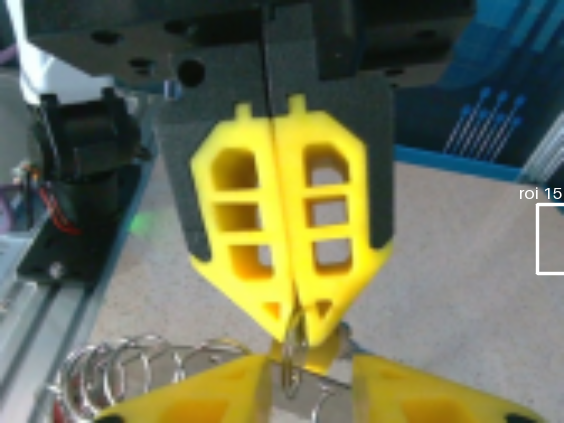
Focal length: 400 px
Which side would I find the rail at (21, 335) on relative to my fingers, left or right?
left
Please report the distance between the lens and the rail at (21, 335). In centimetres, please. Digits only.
33.1
